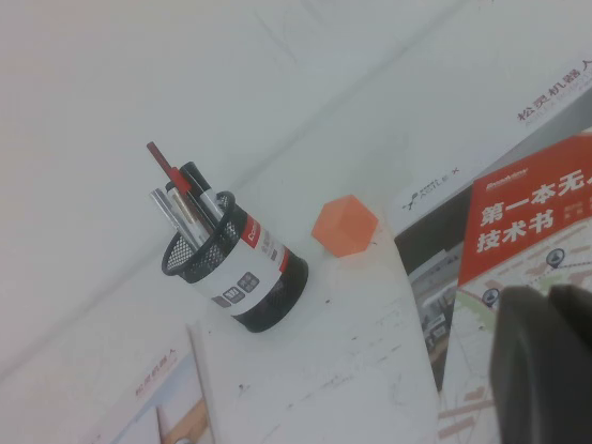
Which one's further back, point (383,303) or point (213,330)? Answer: point (213,330)
Distance of point (351,121) from camera < 30 centimetres? Answer: no
Distance of point (205,156) from the lens? A rough figure will do. Write numbers in words. Answer: eighty-eight centimetres
What is the depth value of point (581,18)? A rough figure will do. Write numbers in words. Answer: fifty-three centimetres
Is point (476,214) at less than 99 centimetres from the camera? Answer: yes
So how far away from us is point (452,117) in this picture? A rough figure will do. Write numbers in words. Answer: fifty-eight centimetres
